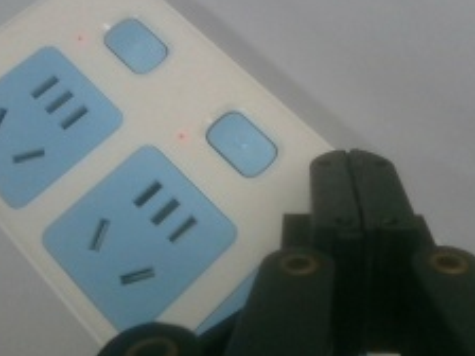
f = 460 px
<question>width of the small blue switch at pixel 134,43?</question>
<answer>1.1 centimeters.</answer>
